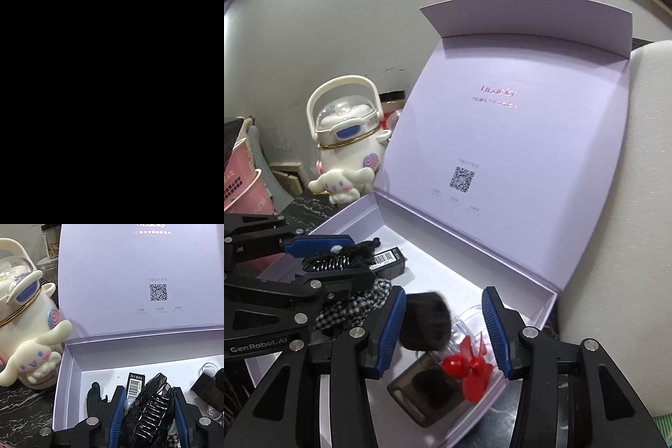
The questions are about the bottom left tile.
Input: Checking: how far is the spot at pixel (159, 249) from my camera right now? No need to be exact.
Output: approximately 159 mm
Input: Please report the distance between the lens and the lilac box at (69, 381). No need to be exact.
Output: approximately 170 mm
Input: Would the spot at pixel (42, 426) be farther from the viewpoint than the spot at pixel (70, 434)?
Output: yes
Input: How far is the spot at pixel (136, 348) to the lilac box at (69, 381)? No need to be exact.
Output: approximately 86 mm
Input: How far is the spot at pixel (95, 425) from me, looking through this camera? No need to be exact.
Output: approximately 73 mm
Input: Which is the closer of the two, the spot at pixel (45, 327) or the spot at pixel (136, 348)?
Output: the spot at pixel (45, 327)
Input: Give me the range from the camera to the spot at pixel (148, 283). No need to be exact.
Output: approximately 164 mm
